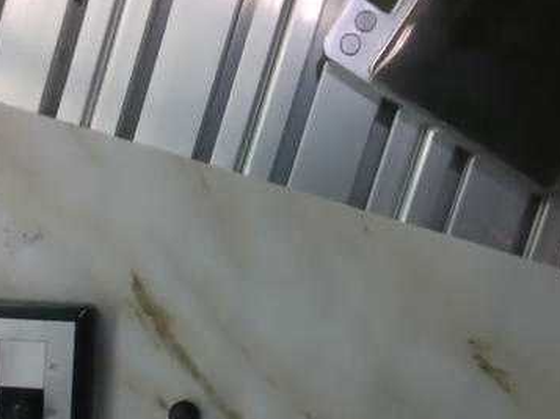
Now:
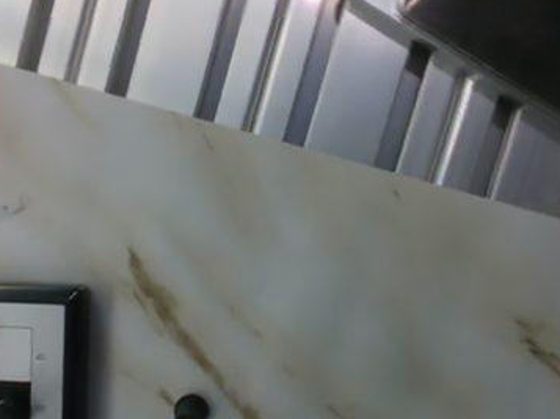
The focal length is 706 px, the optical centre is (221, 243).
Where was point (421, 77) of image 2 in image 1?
[389, 128]
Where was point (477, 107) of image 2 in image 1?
[436, 155]
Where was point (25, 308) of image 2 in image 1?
[41, 324]
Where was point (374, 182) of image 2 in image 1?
[347, 219]
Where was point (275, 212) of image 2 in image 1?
[261, 243]
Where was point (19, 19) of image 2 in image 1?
[40, 71]
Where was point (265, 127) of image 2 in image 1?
[254, 167]
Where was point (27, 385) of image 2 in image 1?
[40, 391]
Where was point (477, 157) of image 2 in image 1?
[436, 199]
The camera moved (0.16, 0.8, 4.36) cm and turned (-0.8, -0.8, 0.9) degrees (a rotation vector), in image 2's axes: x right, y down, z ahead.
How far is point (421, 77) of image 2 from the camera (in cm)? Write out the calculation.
Match in image 1: (389, 128)
Lens distortion: small
With the camera's turn undone = (389, 128) rotated by (0.8, 0.8, -0.9) degrees = (398, 115)
Parallax in y = 115 - 77 = 38 px
Pixels from centre = 115 - 243 = -128 px
Depth = (focal length * move down - pixels from centre * move ahead) / parallax = (706 * 0.8 - (-128) * 4.36) / 38 = (564.8 - (-558.08)) / 38 = 1122.88 / 38 = 29.5 cm
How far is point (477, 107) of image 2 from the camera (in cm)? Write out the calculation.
Match in image 1: (436, 155)
Lens distortion: small
With the camera's turn undone = (436, 155) rotated by (0.8, 0.8, -0.9) degrees = (446, 141)
Parallax in y = 141 - 107 = 34 px
Pixels from centre = 141 - 243 = -102 px
Depth = (focal length * move down - pixels from centre * move ahead) / parallax = (706 * 0.8 - (-102) * 4.36) / 34 = (564.8 - (-444.72)) / 34 = 1009.52 / 34 = 29.7 cm
